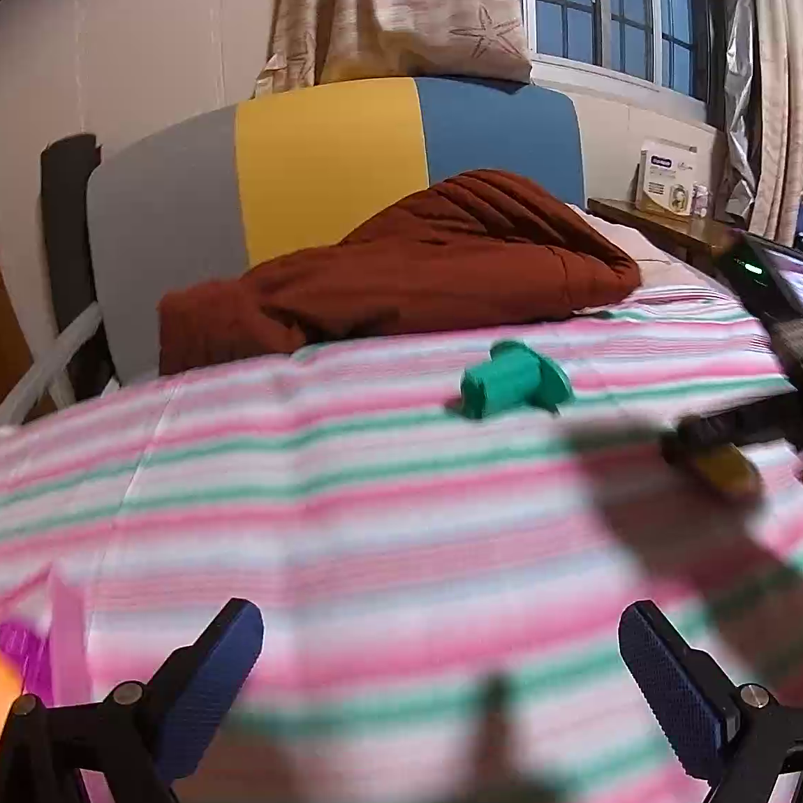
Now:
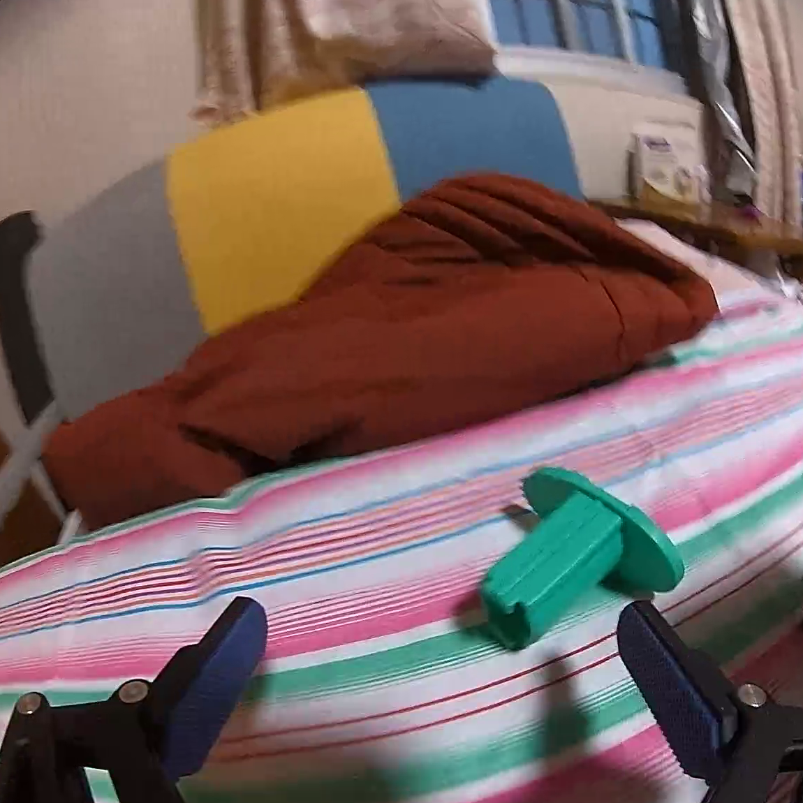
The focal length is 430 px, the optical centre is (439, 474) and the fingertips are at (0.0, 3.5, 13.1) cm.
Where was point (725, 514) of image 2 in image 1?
[617, 391]
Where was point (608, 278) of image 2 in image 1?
[567, 254]
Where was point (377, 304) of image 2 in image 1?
[407, 250]
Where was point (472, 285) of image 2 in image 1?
[473, 246]
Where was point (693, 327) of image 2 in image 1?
[620, 292]
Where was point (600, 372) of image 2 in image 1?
[550, 310]
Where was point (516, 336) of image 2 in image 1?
[498, 278]
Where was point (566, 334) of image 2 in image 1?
[530, 281]
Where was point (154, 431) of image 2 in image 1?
[247, 304]
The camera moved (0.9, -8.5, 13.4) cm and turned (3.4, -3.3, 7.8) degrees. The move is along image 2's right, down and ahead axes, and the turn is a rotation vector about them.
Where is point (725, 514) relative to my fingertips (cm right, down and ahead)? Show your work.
Match in image 1: (617, 391)
Lens distortion: too large to triangulate
Depth: about 17.2 cm
Right of the camera: about 13.7 cm
Down from the camera: about 1.9 cm
From the fingertips = (right, down, depth) - fingertips = (13.7, 1.9, 17.2) - (0.0, 3.5, 13.1) = (13.7, -1.6, 4.1) cm
Between the fingers? no
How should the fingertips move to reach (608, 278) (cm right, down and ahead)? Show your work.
Match in image 1: (567, 254)
Lens distortion: too large to triangulate
Depth: about 24.9 cm
Right of the camera: about 11.3 cm
Down from the camera: about -13.1 cm
From the fingertips = (right, down, depth) - fingertips = (11.3, -13.1, 24.9) - (0.0, 3.5, 13.1) = (11.3, -16.6, 11.8) cm
Between the fingers? no
